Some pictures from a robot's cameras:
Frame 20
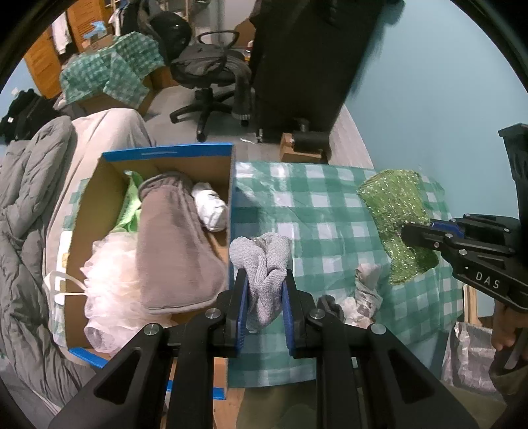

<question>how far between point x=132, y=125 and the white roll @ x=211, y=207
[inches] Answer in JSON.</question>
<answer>{"answer_in": 38.4}</answer>
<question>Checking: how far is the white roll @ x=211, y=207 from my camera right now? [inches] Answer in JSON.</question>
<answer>{"answer_in": 10.9}</answer>
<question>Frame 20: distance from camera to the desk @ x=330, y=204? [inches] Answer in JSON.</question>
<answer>{"answer_in": 14.1}</answer>
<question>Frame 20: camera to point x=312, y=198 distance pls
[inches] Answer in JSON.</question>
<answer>{"answer_in": 14.2}</answer>
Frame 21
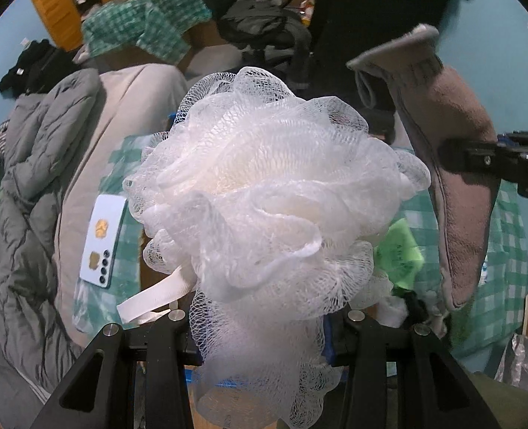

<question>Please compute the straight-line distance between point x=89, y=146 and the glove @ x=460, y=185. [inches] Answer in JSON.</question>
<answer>{"answer_in": 41.8}</answer>
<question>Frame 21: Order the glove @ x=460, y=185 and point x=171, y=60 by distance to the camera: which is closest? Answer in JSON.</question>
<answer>{"answer": "glove @ x=460, y=185"}</answer>
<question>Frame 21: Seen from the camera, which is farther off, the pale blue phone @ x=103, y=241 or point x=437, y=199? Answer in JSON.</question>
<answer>{"answer": "pale blue phone @ x=103, y=241"}</answer>
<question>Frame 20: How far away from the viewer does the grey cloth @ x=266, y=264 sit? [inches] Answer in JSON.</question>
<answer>{"answer_in": 4.7}</answer>
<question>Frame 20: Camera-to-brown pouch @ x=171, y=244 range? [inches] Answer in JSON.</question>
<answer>{"answer_in": 8.5}</answer>
